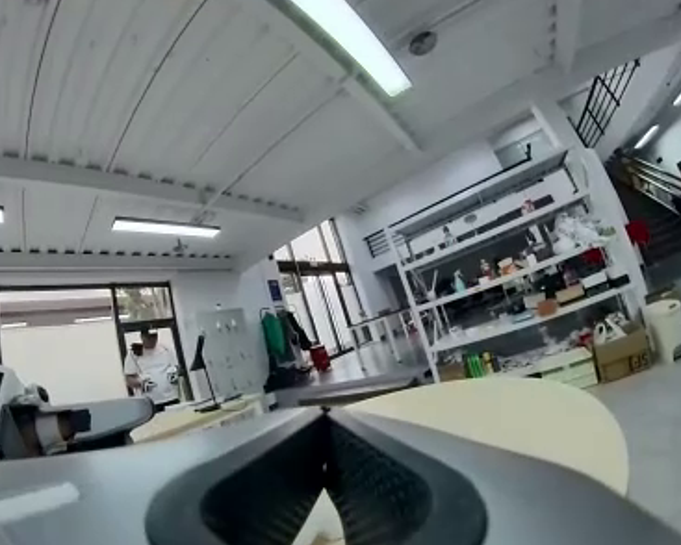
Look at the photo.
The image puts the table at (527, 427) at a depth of 46 cm.
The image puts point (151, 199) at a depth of 220 cm.
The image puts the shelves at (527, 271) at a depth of 204 cm.
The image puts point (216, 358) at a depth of 362 cm.
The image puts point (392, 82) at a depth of 164 cm.
